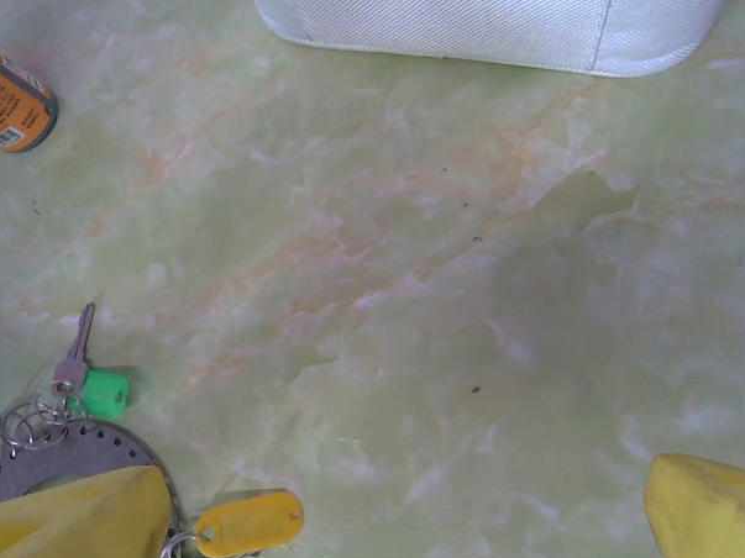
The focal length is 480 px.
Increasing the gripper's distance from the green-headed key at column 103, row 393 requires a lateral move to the right.
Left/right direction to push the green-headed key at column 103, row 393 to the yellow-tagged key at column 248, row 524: right.
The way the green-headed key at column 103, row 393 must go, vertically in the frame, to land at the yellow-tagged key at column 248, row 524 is down.
